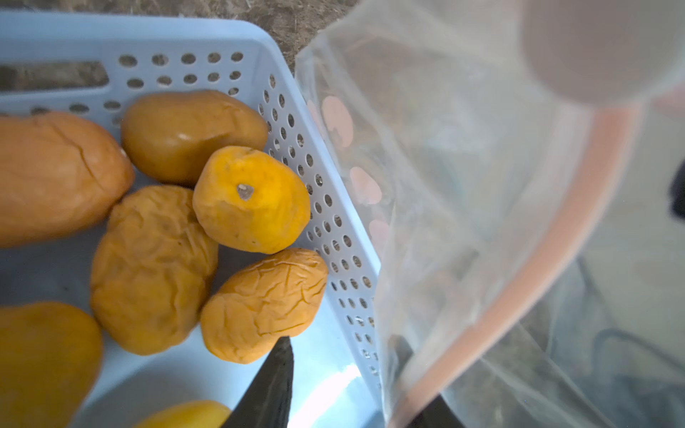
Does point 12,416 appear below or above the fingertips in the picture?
Below
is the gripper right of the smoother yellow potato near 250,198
Yep
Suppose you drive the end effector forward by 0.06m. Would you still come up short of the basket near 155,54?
Yep
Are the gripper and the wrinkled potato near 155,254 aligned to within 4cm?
Nope
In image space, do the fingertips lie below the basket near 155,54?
Yep
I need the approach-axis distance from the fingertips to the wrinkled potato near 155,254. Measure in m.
0.039m
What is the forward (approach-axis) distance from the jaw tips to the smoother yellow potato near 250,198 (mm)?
47mm
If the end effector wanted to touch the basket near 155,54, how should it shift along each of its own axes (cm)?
10.1cm left, 10.1cm up and 9.1cm forward
